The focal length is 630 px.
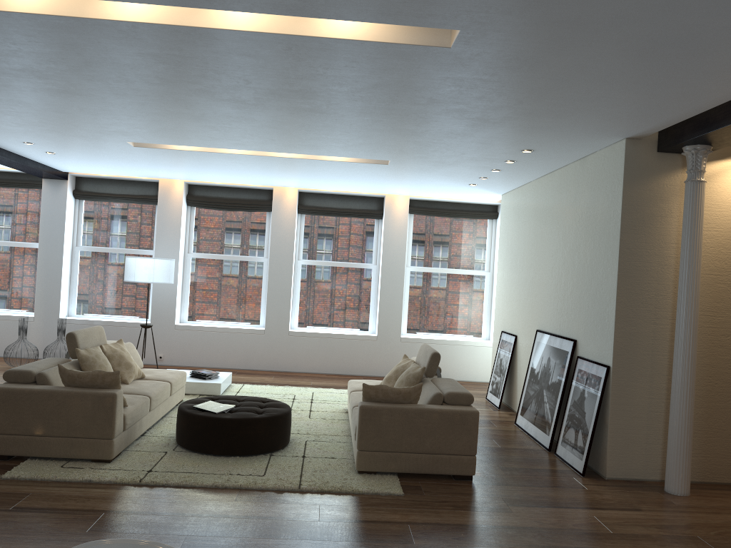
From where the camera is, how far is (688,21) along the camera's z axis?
3.12m

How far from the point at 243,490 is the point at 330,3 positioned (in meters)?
3.42

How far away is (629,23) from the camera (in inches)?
125

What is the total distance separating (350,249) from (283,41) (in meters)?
7.12

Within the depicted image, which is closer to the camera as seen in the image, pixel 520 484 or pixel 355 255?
pixel 520 484

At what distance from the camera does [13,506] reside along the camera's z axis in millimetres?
4142

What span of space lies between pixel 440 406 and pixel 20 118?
493 centimetres

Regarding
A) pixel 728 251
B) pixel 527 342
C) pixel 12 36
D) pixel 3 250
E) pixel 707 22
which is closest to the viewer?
pixel 707 22

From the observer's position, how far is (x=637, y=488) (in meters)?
5.34

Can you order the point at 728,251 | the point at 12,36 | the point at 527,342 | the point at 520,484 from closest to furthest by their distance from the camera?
the point at 12,36 → the point at 520,484 → the point at 728,251 → the point at 527,342

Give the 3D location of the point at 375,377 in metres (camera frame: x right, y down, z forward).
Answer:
(0.16, 1.70, 10.41)

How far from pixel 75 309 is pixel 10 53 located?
23.0 feet

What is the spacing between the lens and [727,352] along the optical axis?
560 centimetres

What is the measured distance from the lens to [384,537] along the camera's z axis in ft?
13.2

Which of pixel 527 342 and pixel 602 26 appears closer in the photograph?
pixel 602 26

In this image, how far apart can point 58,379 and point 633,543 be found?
4632 mm

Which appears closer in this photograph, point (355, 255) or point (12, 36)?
point (12, 36)

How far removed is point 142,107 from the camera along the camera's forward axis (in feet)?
18.1

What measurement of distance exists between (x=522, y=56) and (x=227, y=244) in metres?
7.71

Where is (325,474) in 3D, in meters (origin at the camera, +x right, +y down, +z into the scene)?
(-0.33, 1.63, 5.15)

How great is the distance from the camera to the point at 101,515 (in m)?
4.09

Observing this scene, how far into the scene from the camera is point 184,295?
10586 millimetres

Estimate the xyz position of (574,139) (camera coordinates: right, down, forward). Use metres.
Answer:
(1.89, -1.22, 5.72)
